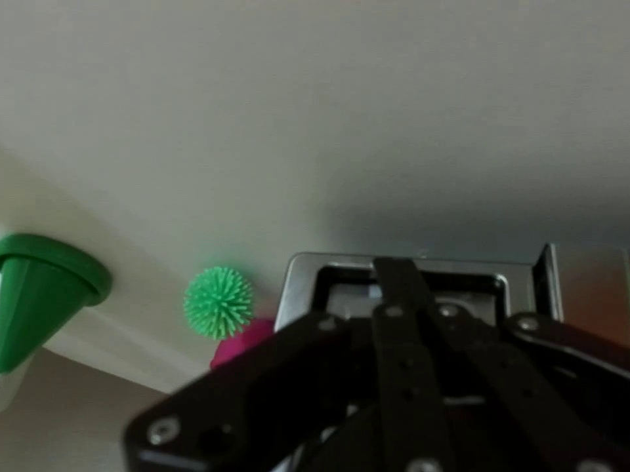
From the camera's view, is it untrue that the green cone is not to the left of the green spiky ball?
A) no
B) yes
B) yes

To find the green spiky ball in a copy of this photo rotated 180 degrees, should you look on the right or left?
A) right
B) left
A) right

